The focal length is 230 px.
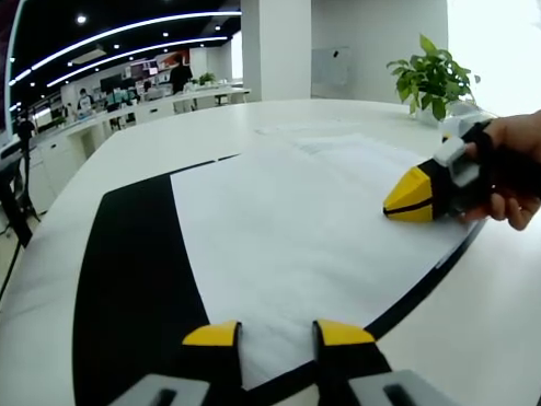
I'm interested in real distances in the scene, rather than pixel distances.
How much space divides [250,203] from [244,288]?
10.5cm

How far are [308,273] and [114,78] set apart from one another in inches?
233.50

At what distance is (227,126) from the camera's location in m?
0.56

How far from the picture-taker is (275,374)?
9.3 centimetres

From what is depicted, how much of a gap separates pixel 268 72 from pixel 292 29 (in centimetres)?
71.7

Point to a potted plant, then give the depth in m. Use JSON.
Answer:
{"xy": [434, 71], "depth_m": 0.608}

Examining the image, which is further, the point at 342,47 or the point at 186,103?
the point at 186,103

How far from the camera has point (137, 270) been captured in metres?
0.16

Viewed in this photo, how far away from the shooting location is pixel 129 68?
3.48 m

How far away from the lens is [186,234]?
0.641 ft

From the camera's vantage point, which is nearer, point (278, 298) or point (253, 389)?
point (253, 389)

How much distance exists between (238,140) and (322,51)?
350.0 centimetres

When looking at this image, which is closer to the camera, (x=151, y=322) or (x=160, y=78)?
(x=151, y=322)

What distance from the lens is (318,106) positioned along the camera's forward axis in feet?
2.78

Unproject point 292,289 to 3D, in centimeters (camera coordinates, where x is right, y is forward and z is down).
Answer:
(1.4, 14.0, 5.5)

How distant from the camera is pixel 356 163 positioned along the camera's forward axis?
29.5 cm

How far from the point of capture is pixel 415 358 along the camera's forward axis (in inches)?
3.55

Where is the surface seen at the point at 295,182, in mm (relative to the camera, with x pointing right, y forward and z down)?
(28, 261, -24)
